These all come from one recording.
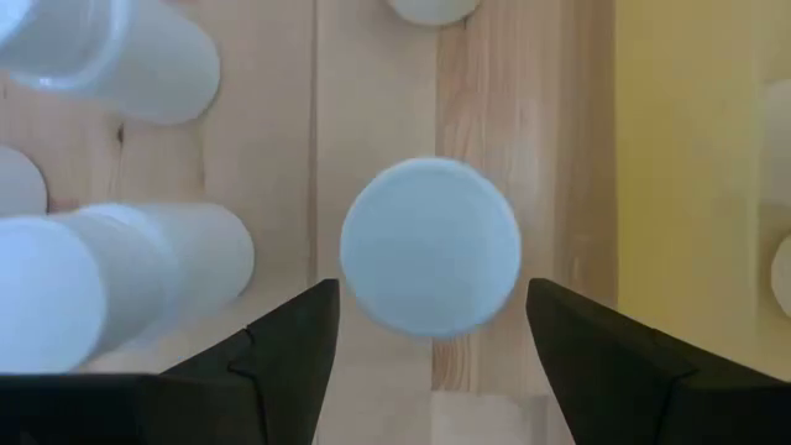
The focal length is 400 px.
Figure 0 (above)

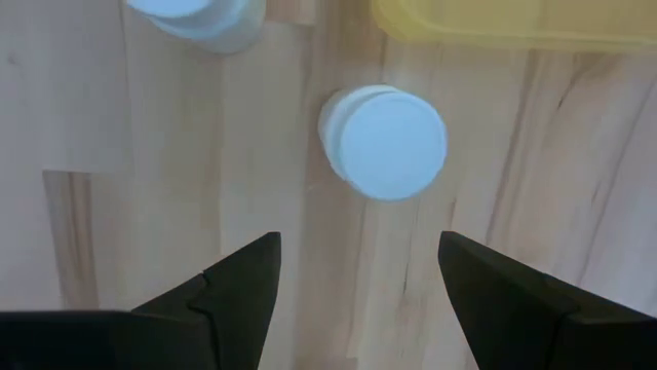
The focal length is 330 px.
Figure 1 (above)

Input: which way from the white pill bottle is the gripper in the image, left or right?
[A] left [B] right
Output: B
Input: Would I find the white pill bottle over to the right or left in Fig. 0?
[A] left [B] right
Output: A
